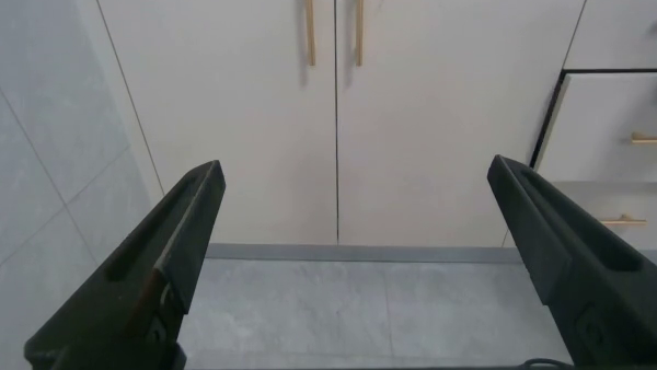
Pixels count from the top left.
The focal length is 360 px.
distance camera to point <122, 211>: 72.6 centimetres
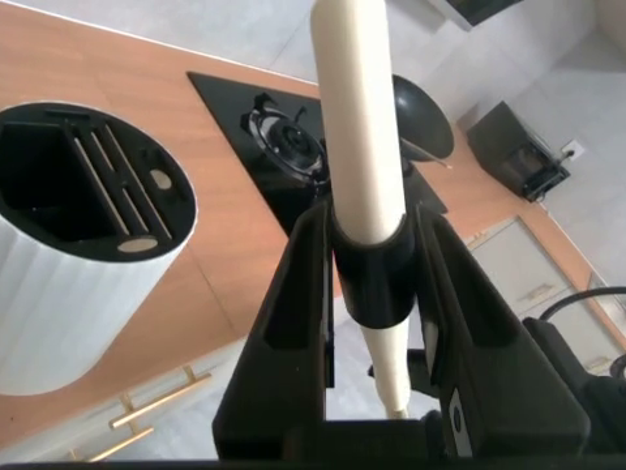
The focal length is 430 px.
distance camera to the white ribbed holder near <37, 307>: 26.9 centimetres
